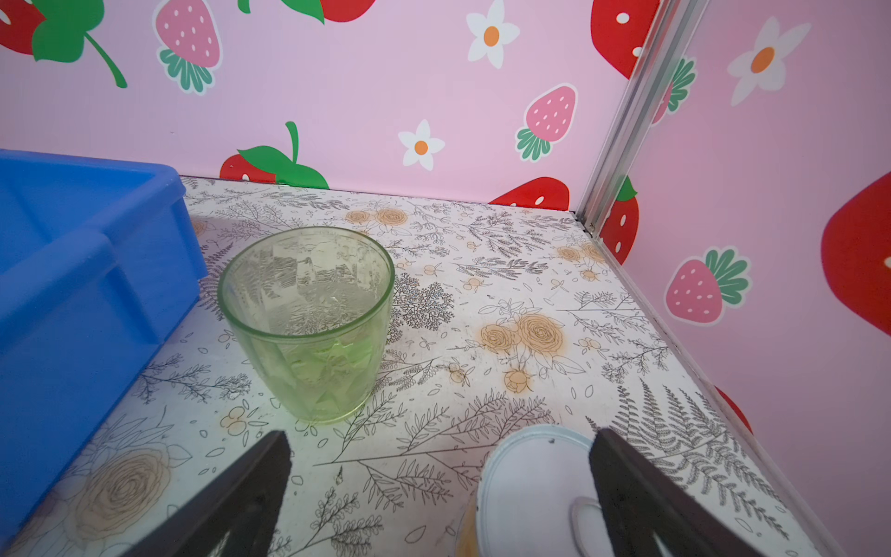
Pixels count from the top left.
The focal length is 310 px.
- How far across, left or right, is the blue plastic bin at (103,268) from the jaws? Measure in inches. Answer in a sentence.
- The side offset from the fingertips to the blue plastic bin works out to 6.6 inches to the left.
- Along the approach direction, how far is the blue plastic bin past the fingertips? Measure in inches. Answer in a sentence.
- Only counting the approach direction, the blue plastic bin is forward of the fingertip plane by 3.2 inches.
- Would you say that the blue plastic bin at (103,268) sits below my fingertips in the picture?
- No.
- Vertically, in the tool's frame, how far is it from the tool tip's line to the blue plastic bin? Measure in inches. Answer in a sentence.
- Measured in the wrist cam image, the blue plastic bin's vertical distance from the end effector's aim line is 0.7 inches up.
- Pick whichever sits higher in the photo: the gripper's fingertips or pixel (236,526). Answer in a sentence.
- In the photo, the gripper's fingertips appear higher than pixel (236,526).
